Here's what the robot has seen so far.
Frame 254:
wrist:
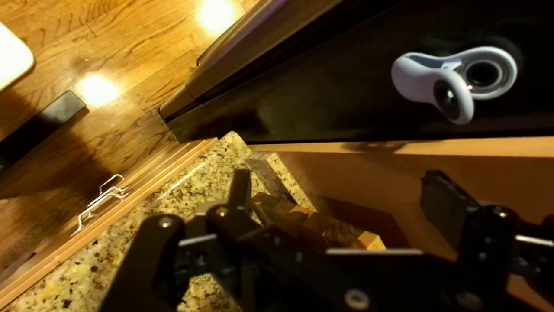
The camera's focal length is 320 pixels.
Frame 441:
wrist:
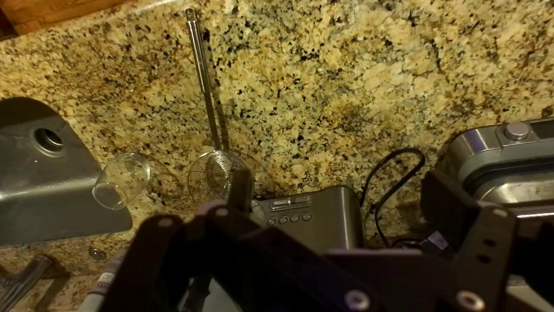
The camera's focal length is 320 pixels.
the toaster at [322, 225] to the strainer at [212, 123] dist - 0.277 metres
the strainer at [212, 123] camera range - 0.590 metres
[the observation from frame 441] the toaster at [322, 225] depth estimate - 0.577 metres
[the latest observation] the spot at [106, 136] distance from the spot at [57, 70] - 0.147 metres
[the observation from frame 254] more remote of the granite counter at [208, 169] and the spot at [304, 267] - The granite counter at [208, 169]
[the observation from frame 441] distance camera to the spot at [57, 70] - 0.585 metres
